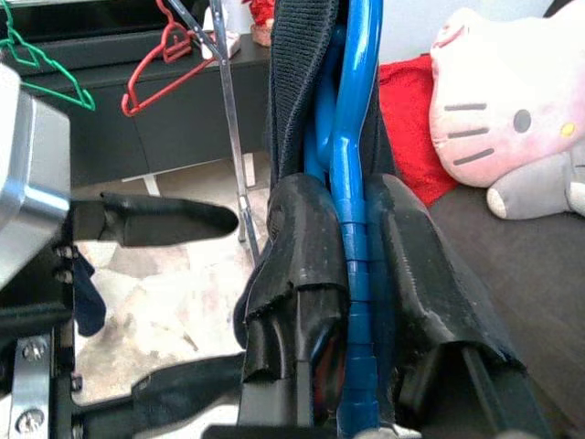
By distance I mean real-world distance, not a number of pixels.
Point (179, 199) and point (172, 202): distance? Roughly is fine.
I'd say 5 millimetres.

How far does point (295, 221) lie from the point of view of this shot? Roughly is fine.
72 millimetres or so.

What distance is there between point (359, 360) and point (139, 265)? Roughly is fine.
Around 1295 millimetres, point to point.

